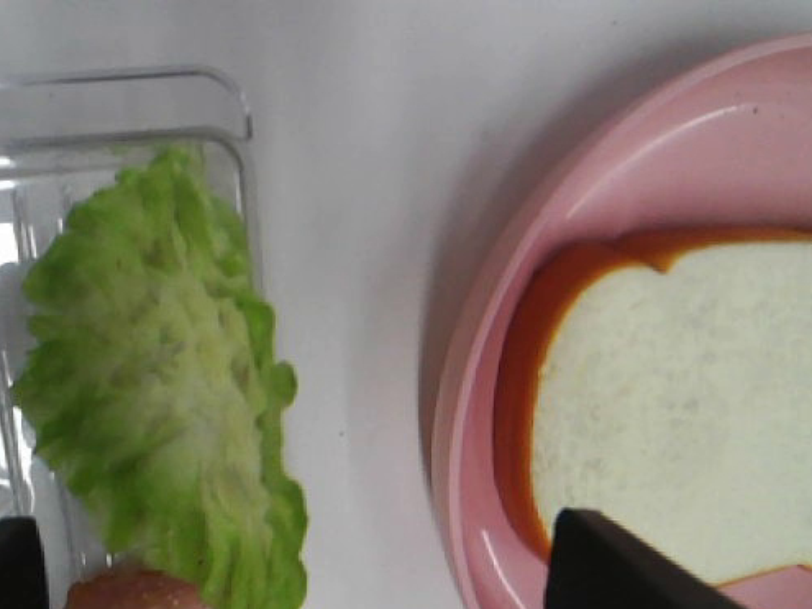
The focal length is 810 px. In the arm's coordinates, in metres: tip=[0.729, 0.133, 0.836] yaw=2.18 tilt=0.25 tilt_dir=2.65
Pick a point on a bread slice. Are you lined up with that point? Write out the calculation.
Bread slice: pixel (661, 386)
Spot straight below the gripper: (266, 512)
Error right in the picture ≈ 0.121 m
Error up in the picture ≈ 0.002 m
Picture right, in the arm's axes = (cos(yaw), sin(yaw)) = (cos(2.18), sin(2.18)) = (-0.572, 0.820)
Picture up, in the arm's axes = (-sin(yaw), cos(yaw)) = (-0.820, -0.572)
Move = error right × picture right + error up × picture up = 0.121 × (-0.572, 0.820) + 0.002 × (-0.820, -0.572) = (-0.071, 0.098) m
New position = tip + move = (0.729, 0.133) + (-0.071, 0.098) = (0.658, 0.231) m
Length of the move = √((-0.071)² + 0.098²) = 0.121 m
Lined up (within 0.02 m)? 0.121 ≥ 0.02, so no
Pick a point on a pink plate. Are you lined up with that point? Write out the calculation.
Pink plate: pixel (722, 146)
Spot straight below the gripper: (266, 512)
Error right in the picture ≈ 0.145 m
Error up in the picture ≈ 0.065 m
Picture right, in the arm's axes = (cos(yaw), sin(yaw)) = (cos(2.18), sin(2.18)) = (-0.572, 0.820)
Picture up, in the arm's axes = (-sin(yaw), cos(yaw)) = (-0.820, -0.572)
Move = error right × picture right + error up × picture up = 0.145 × (-0.572, 0.820) + 0.065 × (-0.820, -0.572) = (-0.136, 0.082) m
New position = tip + move = (0.729, 0.133) + (-0.136, 0.082) = (0.593, 0.215) m
Length of the move = √((-0.136)² + 0.082²) = 0.159 m
Lined up (within 0.02 m)? 0.159 ≥ 0.02, so no
